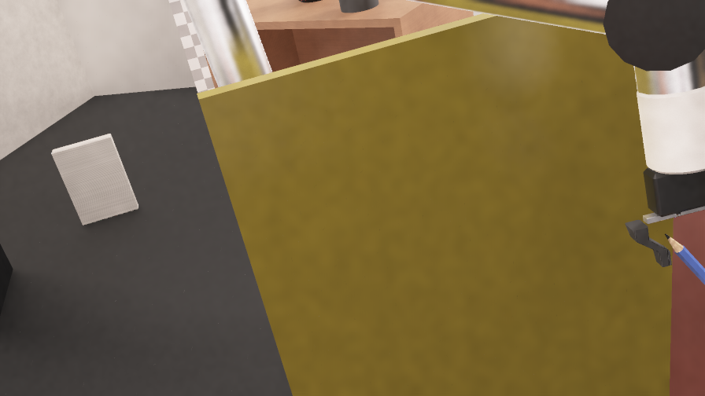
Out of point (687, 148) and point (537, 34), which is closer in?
Point (687, 148).
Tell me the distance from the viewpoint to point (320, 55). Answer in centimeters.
141 cm.
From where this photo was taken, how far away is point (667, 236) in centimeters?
67 cm.
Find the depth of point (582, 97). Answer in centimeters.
79 cm.
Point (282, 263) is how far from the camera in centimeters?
77 cm.
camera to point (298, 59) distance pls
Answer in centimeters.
145 cm.
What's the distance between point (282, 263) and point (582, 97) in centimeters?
38 cm.
